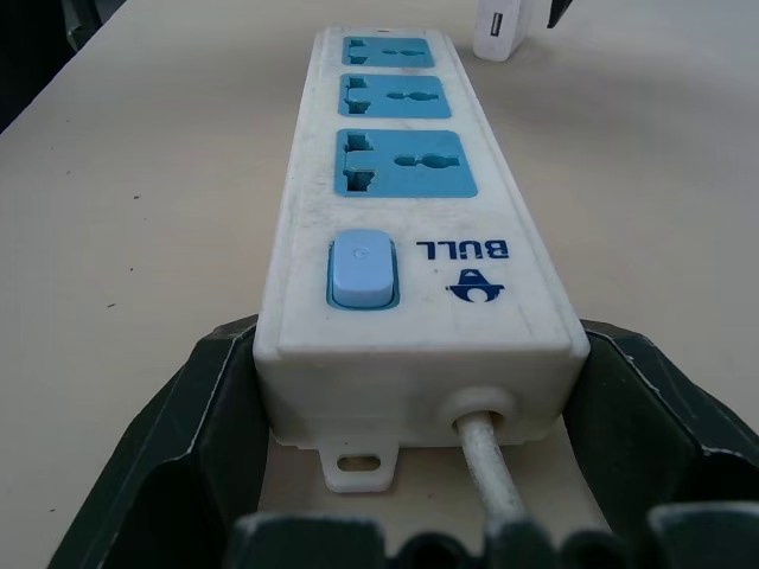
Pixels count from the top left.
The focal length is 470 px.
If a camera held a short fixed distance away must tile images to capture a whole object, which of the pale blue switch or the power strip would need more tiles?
the power strip
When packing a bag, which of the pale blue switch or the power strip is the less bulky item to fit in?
the pale blue switch
